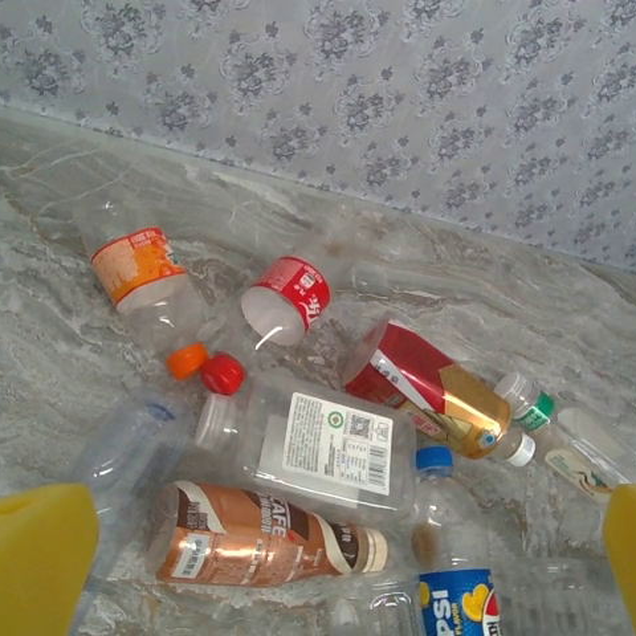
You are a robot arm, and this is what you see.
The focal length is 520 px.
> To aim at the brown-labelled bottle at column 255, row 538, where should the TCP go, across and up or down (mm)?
It needs 56 mm left and 184 mm down.
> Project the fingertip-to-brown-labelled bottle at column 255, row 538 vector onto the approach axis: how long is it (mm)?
The brown-labelled bottle at column 255, row 538 is 156 mm ahead.
